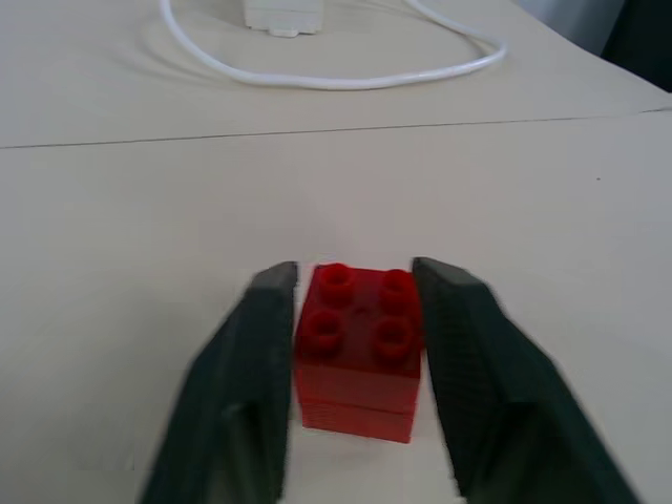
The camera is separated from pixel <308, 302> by 4.0 inches.
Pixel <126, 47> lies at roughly 11.6 inches from the camera.
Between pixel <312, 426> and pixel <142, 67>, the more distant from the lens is pixel <142, 67>.
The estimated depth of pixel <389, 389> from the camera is 3.7 inches.
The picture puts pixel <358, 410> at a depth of 4.0 inches.
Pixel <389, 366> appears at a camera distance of 3.5 inches.
